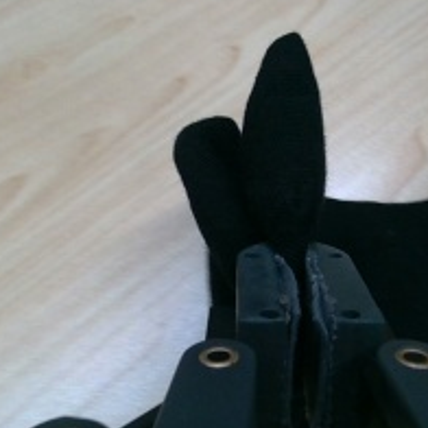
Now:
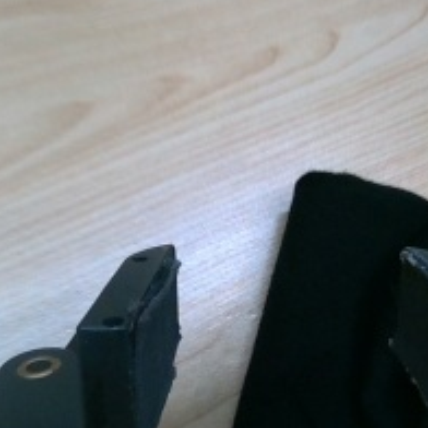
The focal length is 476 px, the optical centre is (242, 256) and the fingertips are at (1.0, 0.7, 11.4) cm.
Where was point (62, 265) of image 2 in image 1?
[17, 315]
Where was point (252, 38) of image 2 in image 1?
[159, 75]
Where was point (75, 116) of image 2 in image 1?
[14, 189]
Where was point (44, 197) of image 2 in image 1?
out of view
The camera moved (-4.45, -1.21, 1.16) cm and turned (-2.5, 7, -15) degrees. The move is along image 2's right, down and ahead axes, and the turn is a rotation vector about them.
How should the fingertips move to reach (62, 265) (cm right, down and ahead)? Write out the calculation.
Same point in image 1: (17, 315)
Lens distortion: small
Corrected for the turn = (17, 315) rotated by (2.5, -7, 15) degrees = (-63, 225)
Shift in x = -63 - 62 = -125 px
Pixels from centre = -63 - 242 = -305 px
Depth = (focal length * move right - pixels from centre * move ahead) / shift = (476 * (-4.45) - (-305) * 1.16) / (-125) = (-2118.2 - (-353.8)) / (-125) = -1764.4 / (-125) = 14.1 cm
Right of the camera = (x - centre x) * depth / focal length = (62 - 242) * 14.1 / 476 = -5.3 cm
Down from the camera = (y - centre y) * depth / focal length = (265 - 256) * 14.1 / 476 = 0.3 cm
From the fingertips = (right, down, depth) - fingertips = (-5.3, 0.3, 14.1) - (1.0, 0.7, 11.4) = (-6.3, -0.4, 2.7) cm
Would closing now pinch that exact spot? no
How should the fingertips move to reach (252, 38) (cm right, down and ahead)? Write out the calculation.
Same point in image 1: (159, 75)
Lens distortion: small
Corrected for the turn = (159, 75) rotated by (2.5, -7, 15) degrees = (151, 23)
Shift in x = 151 - 252 = -101 px
Pixels from centre = 151 - 242 = -91 px
Depth = (focal length * move right - pixels from centre * move ahead) / shift = (476 * (-4.45) - (-91) * 1.16) / (-101) = (-2118.2 - (-105.56)) / (-101) = -2012.64 / (-101) = 19.9 cm
Right of the camera = (x - centre x) * depth / focal length = (252 - 242) * 19.9 / 476 = 0.4 cm
Down from the camera = (y - centre y) * depth / focal length = (38 - 256) * 19.9 / 476 = -9.1 cm
From the fingertips = (right, down, depth) - fingertips = (0.4, -9.1, 19.9) - (1.0, 0.7, 11.4) = (-0.6, -9.8, 8.5) cm
Would closing now pinch that exact spot? no
